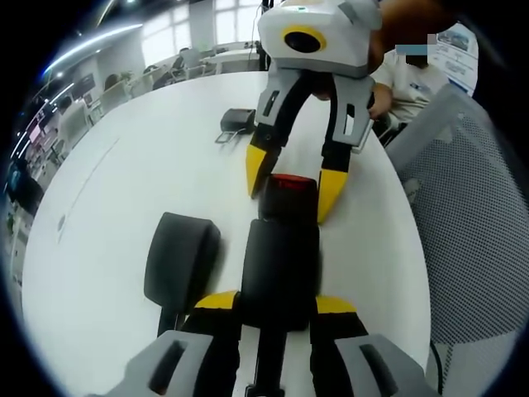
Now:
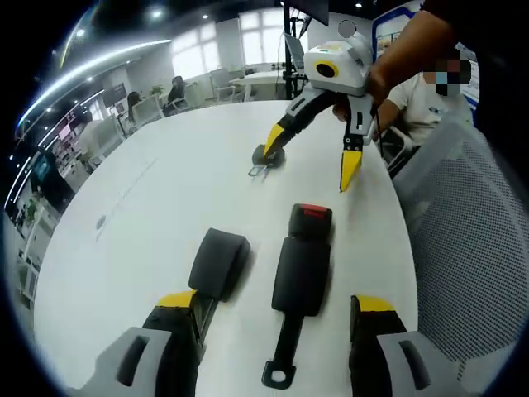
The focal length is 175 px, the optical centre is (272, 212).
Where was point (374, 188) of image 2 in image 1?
[365, 157]
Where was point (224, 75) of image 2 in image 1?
[195, 55]
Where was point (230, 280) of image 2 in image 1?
[196, 282]
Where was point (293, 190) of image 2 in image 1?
hidden
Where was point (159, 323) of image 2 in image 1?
on the gripper
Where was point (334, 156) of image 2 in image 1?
[315, 123]
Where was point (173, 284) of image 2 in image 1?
[133, 288]
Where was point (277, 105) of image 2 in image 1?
[249, 76]
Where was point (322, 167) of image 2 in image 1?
[303, 133]
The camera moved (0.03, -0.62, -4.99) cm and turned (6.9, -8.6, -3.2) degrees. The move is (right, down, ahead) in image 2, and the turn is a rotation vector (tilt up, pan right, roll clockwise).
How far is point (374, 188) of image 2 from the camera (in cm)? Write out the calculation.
In image 1: (365, 157)
Lens distortion: too large to triangulate
Estimated depth ≈ 25.8 cm
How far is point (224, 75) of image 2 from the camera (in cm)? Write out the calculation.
In image 1: (195, 55)
Lens distortion: too large to triangulate
Estimated depth ≈ 259.4 cm
